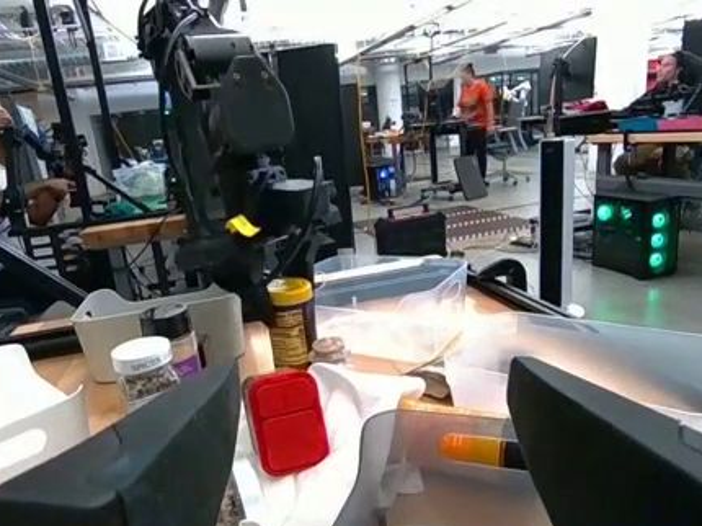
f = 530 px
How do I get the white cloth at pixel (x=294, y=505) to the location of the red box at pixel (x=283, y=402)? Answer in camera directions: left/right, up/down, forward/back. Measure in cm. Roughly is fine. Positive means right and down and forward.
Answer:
-1, -6, +3
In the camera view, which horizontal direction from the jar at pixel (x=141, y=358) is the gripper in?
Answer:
right
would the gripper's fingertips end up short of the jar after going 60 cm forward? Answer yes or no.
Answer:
No
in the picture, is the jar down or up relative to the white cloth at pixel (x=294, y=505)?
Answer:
up
